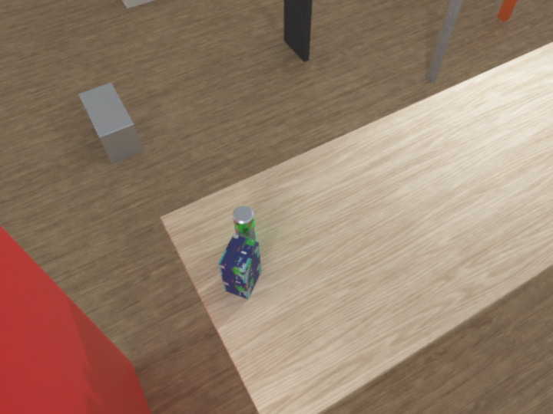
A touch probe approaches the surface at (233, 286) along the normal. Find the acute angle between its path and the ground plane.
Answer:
0 deg.
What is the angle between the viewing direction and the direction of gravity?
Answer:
34 deg.
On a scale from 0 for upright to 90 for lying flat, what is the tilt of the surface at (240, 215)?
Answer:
89 deg.
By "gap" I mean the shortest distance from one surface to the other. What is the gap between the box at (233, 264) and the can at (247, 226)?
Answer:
0.045 metres.
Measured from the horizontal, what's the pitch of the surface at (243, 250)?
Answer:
0 deg.
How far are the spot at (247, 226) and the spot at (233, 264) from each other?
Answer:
0.137 metres.
